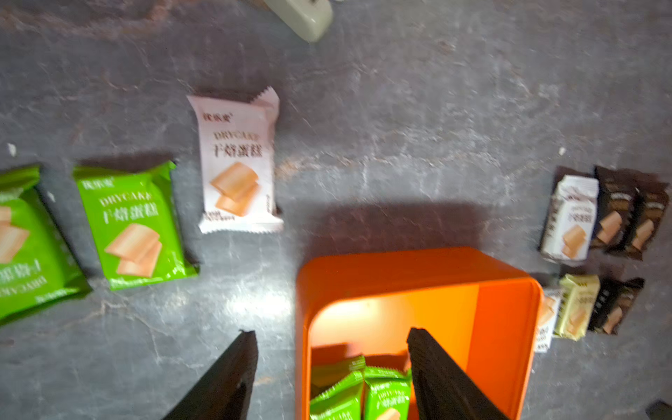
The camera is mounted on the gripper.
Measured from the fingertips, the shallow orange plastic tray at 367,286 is 6.2 centimetres away.
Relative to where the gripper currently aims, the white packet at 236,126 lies 6.2 centimetres left and 6.4 centimetres up.
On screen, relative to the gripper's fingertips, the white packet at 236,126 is higher.
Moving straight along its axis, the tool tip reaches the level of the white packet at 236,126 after 9.3 centimetres.
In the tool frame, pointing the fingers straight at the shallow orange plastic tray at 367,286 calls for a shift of 2.2 centimetres right and 2.4 centimetres down.
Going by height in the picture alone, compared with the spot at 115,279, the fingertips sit lower.
